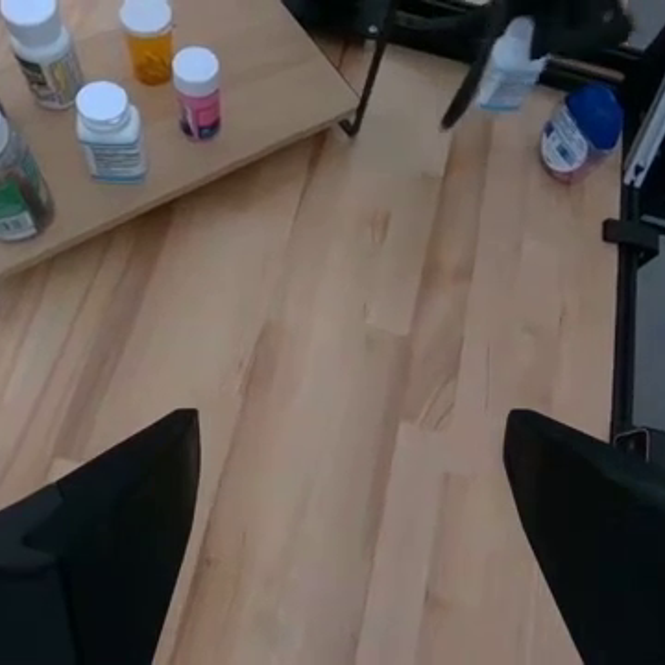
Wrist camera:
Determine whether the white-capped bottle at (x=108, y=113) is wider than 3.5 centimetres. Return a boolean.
true
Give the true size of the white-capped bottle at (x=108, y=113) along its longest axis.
8.5 centimetres
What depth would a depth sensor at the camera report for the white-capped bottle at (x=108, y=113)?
45.9 centimetres
